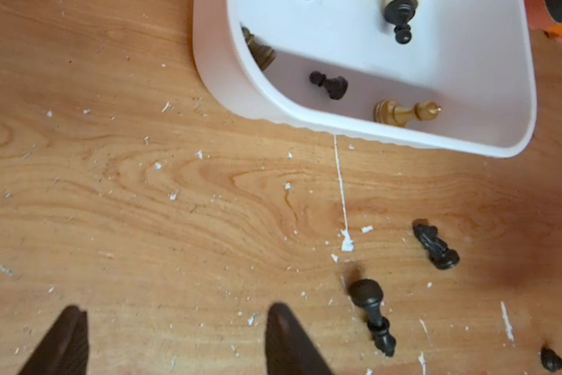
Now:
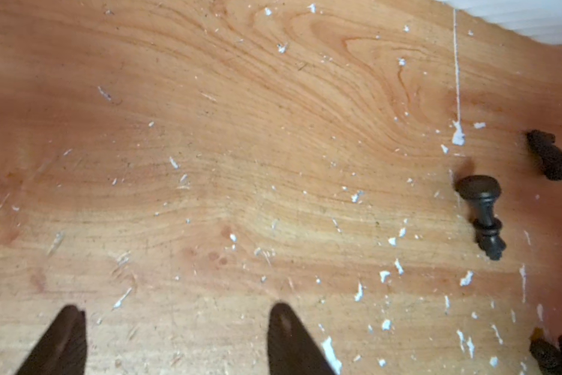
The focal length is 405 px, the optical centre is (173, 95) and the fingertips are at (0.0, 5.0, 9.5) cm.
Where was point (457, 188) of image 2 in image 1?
[349, 293]
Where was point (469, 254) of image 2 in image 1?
[367, 353]
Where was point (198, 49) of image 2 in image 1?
[93, 212]
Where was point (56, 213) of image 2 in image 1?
out of view
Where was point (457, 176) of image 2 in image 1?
[348, 281]
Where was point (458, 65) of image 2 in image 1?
[342, 178]
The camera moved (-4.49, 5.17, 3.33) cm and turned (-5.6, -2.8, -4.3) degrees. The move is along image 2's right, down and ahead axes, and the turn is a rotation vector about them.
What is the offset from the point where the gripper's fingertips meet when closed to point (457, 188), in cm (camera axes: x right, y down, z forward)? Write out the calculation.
In image 1: (349, 293)
Lens distortion: small
With the camera's turn undone = (349, 293) rotated by (5.6, 2.8, 4.3) degrees = (351, 263)
Shift in x = 351 − 457 = -106 px
Pixels from centre = 351 − 173 = 178 px
Depth = (focal length × move right − pixels from centre × move ahead) / shift = (405 × (-4.49) − 178 × 3.33) / (-106) = (-1818.45 − 592.74) / (-106) = -2411.19 / (-106) = 22.7 cm
Right of the camera ≈ 15.9 cm
Down from the camera ≈ 4.9 cm
Offset = (right, down, depth) − fingertips = (15.9, 4.9, 22.7) − (0.0, 5.0, 9.5) = (15.9, -0.1, 13.2) cm
Is that point where the fingertips would close? no
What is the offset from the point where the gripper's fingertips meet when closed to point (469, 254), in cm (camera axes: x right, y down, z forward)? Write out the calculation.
In image 1: (367, 353)
Lens distortion: small
With the camera's turn undone = (367, 353) rotated by (5.6, 2.8, 4.3) degrees = (362, 319)
Shift in x = 362 − 469 = -107 px
Pixels from centre = 362 − 173 = 189 px
Depth = (focal length × move right − pixels from centre × move ahead) / shift = (405 × (-4.49) − 189 × 3.33) / (-107) = (-1818.45 − 629.37) / (-107) = -2447.82 / (-107) = 22.9 cm
Right of the camera ≈ 16.8 cm
Down from the camera ≈ 8.5 cm
Offset = (right, down, depth) − fingertips = (16.8, 8.5, 22.9) − (0.0, 5.0, 9.5) = (16.8, 3.5, 13.4) cm
Is that point where the fingertips would close? no
